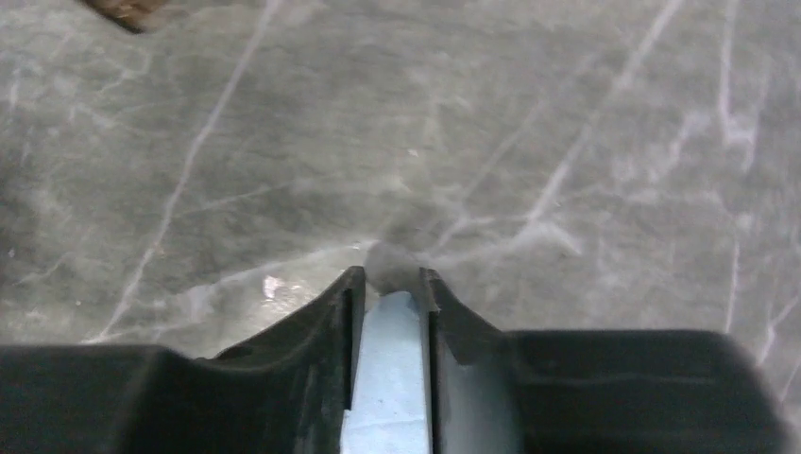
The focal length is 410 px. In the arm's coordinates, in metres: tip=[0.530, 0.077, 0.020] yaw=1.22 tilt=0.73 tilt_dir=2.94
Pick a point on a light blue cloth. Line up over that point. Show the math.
Light blue cloth: pixel (384, 427)
Where the gripper would land: (395, 271)
Error right in the picture ≈ -0.004 m
Error up in the picture ≈ -0.068 m
Picture right, in the arm's axes = (cos(yaw), sin(yaw)) = (cos(1.22), sin(1.22)) = (0.344, 0.939)
Picture up, in the arm's axes = (-sin(yaw), cos(yaw)) = (-0.939, 0.344)
Move = error right · picture right + error up · picture up = -0.004 · (0.344, 0.939) + (-0.068) · (-0.939, 0.344) = (0.062, -0.027) m
New position = tip + move = (0.530, 0.077) + (0.062, -0.027) = (0.592, 0.050) m
Distance to move = √(0.062² + (-0.027)²) = 0.068 m
Lined up already (within 0.02 m)? 0.068 ≥ 0.02, so no
